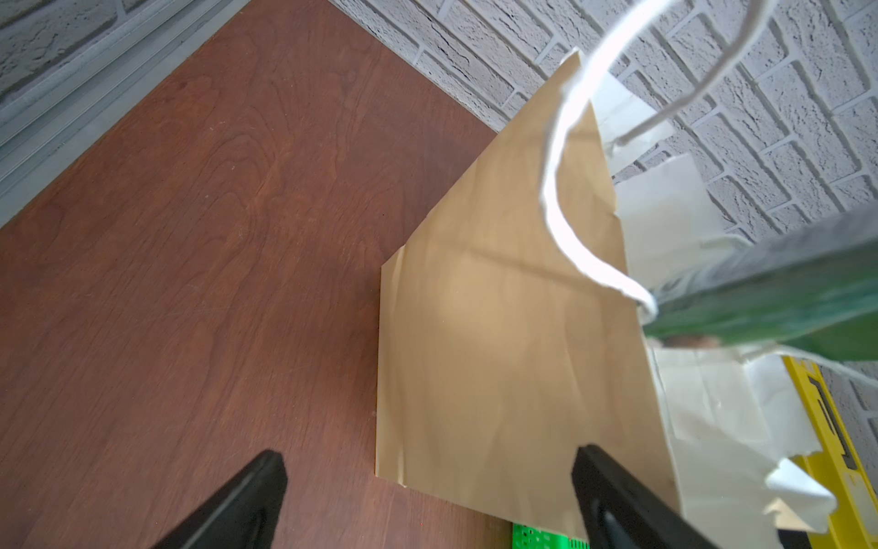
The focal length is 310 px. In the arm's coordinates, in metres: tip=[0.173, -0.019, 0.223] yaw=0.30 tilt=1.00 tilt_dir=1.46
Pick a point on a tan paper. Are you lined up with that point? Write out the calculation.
Tan paper: pixel (513, 367)
Where the gripper would land if lowered vertically: (300, 435)
Error right in the image ≈ 0.069 m
Error up in the image ≈ 0.034 m
Image right, in the arm's axes = (cos(yaw), sin(yaw)) = (cos(0.30), sin(0.30)) = (0.955, 0.296)
Image up, in the arm's axes = (-sin(yaw), cos(yaw)) = (-0.296, 0.955)
Move = error right · image right + error up · image up = 0.069 · (0.955, 0.296) + 0.034 · (-0.296, 0.955) = (0.056, 0.053) m
New position = tip + move = (0.173, -0.019) + (0.056, 0.053) = (0.229, 0.034) m
Distance to move = √(0.056² + 0.053²) = 0.077 m
Lined up (within 0.02 m)? 0.077 ≥ 0.02, so no
